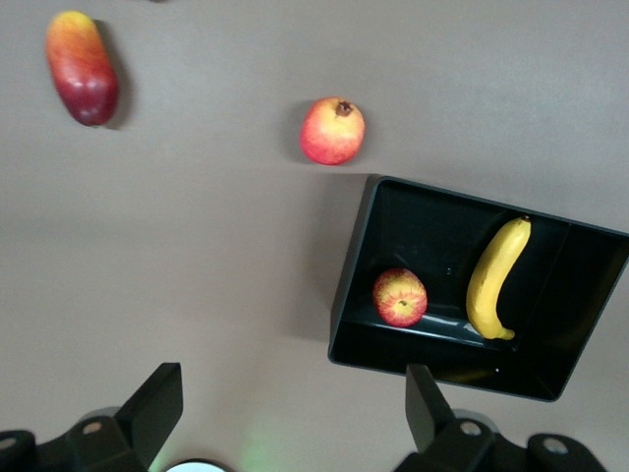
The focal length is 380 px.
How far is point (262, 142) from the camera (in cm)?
49.6
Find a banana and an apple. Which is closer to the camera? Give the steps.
Banana: at (496, 261), depth ≈ 51.4 cm
Apple: at (332, 128), depth ≈ 42.2 cm
Compare the depths: 42.2 < 51.4
Answer: apple
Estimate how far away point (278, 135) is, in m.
0.494
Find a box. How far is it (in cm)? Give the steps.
Pixel: (433, 231)
Edge pixels: (456, 383), (499, 203)
Size in the image = sqrt((499 - 456)^2 + (383 - 203)^2) = 185 px
Physical size ≈ 25.3 cm
Depth = focal length * physical size / size in the image = 380 * 25.3 / 185 = 52.0 cm
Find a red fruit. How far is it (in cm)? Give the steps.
Pixel: (82, 71)
Edge pixels: (53, 79), (108, 57)
Size in the image = sqrt((108 - 53)^2 + (79 - 57)^2) = 59 px
Physical size ≈ 6.4 cm
Depth = focal length * physical size / size in the image = 380 * 6.4 / 59 = 41.2 cm
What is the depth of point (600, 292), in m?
0.473
